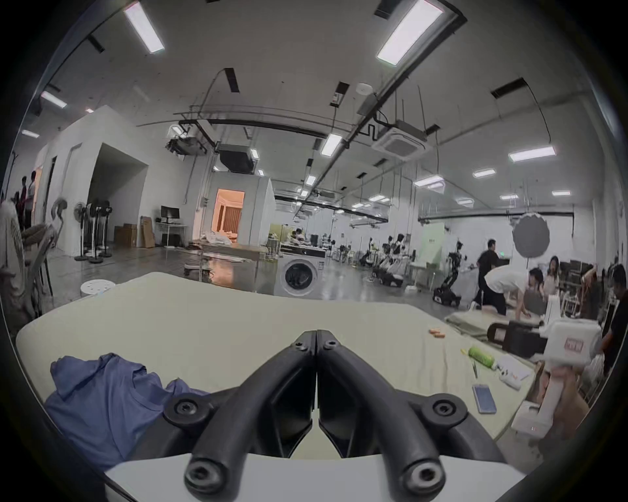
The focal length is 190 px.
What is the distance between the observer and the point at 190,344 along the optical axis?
47.1cm

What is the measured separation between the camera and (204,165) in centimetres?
562.6

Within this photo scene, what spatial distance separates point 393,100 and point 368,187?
5.237 m

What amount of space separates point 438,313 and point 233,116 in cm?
870.2

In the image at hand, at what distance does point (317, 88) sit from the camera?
4.062 metres

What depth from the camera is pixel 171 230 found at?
509.5 centimetres

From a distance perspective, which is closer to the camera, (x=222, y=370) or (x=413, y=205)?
(x=222, y=370)

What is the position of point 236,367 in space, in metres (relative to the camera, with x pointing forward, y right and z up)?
(0.445, -0.228, -0.342)

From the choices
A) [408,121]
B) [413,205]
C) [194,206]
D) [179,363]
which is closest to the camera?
[179,363]

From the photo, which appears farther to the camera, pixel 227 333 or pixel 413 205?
pixel 413 205

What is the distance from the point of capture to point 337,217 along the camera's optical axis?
352.81 inches

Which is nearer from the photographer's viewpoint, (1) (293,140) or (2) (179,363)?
(2) (179,363)

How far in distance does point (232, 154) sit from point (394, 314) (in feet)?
20.735

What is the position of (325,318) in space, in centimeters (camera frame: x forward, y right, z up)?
(94.7, 6.1, -36.1)

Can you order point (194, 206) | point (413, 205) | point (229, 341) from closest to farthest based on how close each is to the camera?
point (229, 341) < point (194, 206) < point (413, 205)

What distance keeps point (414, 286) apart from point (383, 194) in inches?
223.40

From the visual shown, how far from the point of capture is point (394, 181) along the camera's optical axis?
732.4cm

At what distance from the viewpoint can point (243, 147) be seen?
514.2 cm

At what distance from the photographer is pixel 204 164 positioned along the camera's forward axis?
5.617m

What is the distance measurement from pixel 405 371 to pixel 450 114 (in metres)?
6.551

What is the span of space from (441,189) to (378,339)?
34.354ft

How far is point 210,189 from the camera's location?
20.920ft

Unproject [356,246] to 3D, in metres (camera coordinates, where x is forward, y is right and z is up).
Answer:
(8.981, 2.057, 0.231)
